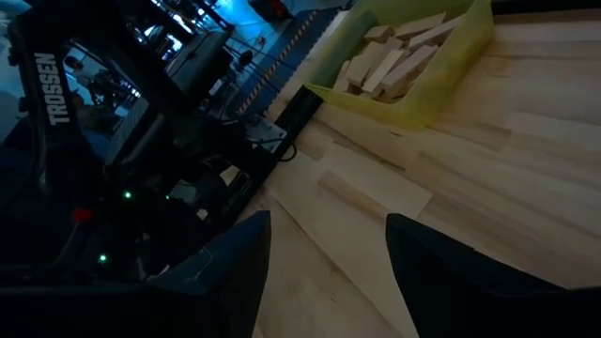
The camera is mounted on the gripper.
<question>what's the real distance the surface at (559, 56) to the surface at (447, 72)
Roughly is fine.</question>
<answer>Around 11 centimetres</answer>
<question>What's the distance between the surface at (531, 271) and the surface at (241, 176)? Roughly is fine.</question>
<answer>Around 48 centimetres</answer>
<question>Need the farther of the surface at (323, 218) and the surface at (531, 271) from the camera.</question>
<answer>The surface at (323, 218)</answer>
